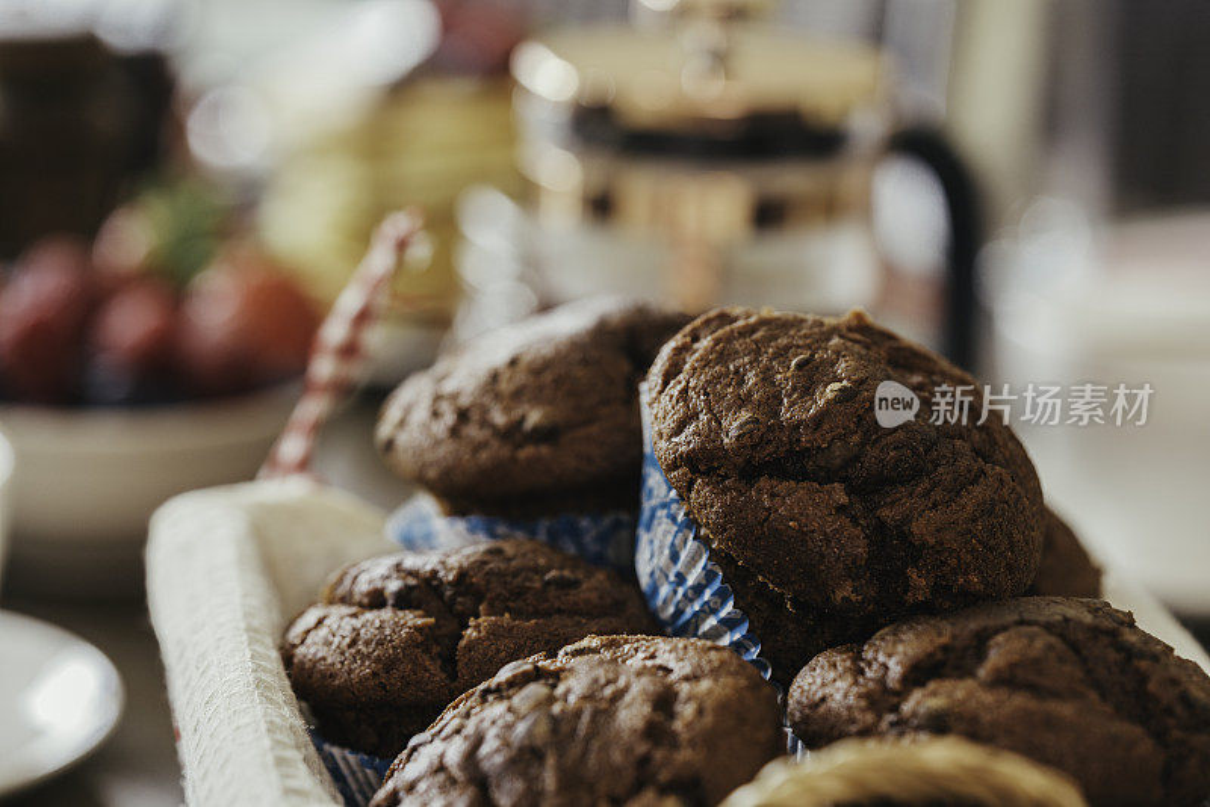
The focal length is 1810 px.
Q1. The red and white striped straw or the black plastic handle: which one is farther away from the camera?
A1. The black plastic handle

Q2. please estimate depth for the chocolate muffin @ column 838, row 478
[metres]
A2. 0.314m

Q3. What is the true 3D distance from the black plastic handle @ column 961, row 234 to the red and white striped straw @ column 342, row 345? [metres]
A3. 0.211m

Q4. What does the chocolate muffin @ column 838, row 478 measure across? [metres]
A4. 0.075m

